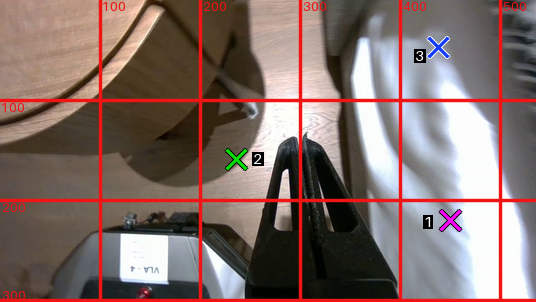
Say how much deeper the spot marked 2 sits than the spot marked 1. 57.4 centimetres
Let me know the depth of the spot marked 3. 24.4 centimetres
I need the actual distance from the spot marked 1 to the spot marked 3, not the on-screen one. 15.9 centimetres
